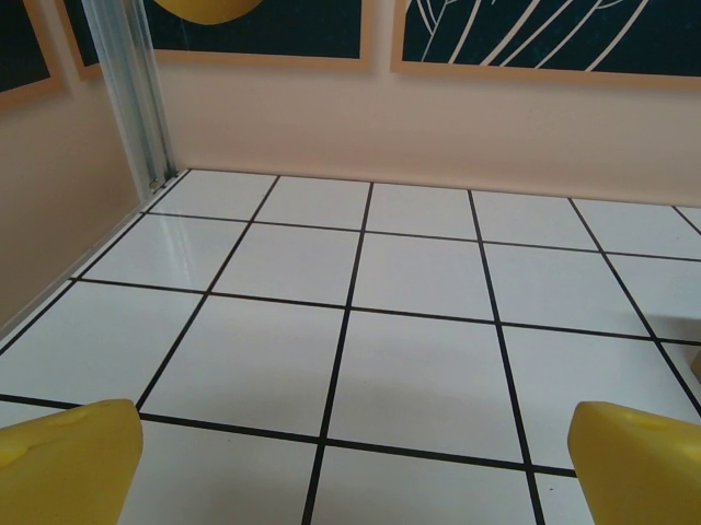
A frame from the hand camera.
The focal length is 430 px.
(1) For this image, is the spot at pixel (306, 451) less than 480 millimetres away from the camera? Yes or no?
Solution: yes
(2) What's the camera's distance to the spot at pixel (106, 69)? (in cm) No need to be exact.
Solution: 42 centimetres
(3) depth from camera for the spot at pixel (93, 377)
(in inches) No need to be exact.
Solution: 10 inches
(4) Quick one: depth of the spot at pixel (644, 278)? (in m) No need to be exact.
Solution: 0.33 metres
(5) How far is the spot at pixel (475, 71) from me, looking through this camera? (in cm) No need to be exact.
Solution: 42 centimetres
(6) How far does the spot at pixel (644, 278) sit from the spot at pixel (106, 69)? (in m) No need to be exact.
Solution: 0.51 metres
